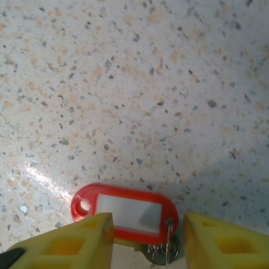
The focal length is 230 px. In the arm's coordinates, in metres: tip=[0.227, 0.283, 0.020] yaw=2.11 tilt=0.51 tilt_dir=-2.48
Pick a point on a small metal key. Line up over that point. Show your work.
Small metal key: pixel (161, 252)
Going straight down, the gripper lands at: (149, 218)
Gap right in the picture ~ 0.005 m
Gap up in the picture ~ -0.015 m
Picture right, in the arm's axes = (cos(yaw), sin(yaw)) = (cos(2.11), sin(2.11)) = (-0.513, 0.858)
Picture up, in the arm's axes = (-sin(yaw), cos(yaw)) = (-0.858, -0.513)
Move = gap right * picture right + gap up * picture up = 0.005 * (-0.513, 0.858) + (-0.015) * (-0.858, -0.513) = (0.010, 0.012) m
New position = tip + move = (0.227, 0.283) + (0.010, 0.012) = (0.237, 0.295) m
Distance to move = sqrt(0.010**2 + 0.012**2) = 0.016 m
Lined up already (within 0.02 m)? 0.016 < 0.02, so yes
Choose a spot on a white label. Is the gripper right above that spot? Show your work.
White label: pixel (124, 212)
Going straight down, the gripper lands at: (149, 218)
Gap right in the picture ~ -0.011 m
Gap up in the picture ~ 0.003 m
Picture right, in the arm's axes = (cos(yaw), sin(yaw)) = (cos(2.11), sin(2.11)) = (-0.513, 0.858)
Picture up, in the arm's axes = (-sin(yaw), cos(yaw)) = (-0.858, -0.513)
Move = gap right * picture right + gap up * picture up = -0.011 * (-0.513, 0.858) + 0.003 * (-0.858, -0.513) = (0.003, -0.011) m
New position = tip + move = (0.227, 0.283) + (0.003, -0.011) = (0.230, 0.272) m
Distance to move = sqrt(0.003**2 + (-0.011)**2) = 0.011 m
Lined up (within 0.02 m)? 0.011 < 0.02, so yes
